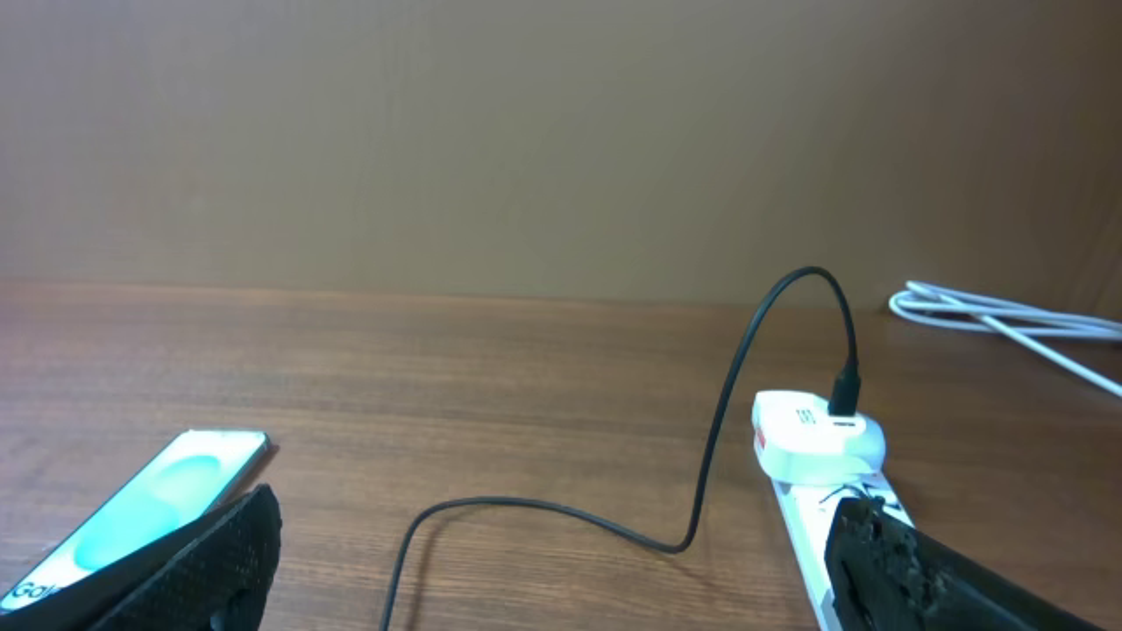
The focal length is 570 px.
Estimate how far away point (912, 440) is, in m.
0.421
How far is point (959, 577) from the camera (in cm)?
6.6
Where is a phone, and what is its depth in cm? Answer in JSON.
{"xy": [200, 467], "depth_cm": 37.4}
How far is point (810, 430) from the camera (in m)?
0.337
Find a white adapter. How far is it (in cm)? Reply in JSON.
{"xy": [819, 449], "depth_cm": 32.9}
